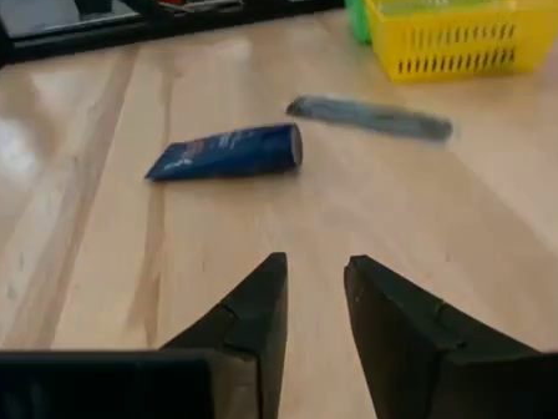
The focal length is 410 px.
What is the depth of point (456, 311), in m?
0.072
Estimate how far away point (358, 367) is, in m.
0.159
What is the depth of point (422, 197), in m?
0.234
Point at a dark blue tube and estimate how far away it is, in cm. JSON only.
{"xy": [255, 151], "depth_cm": 25.3}
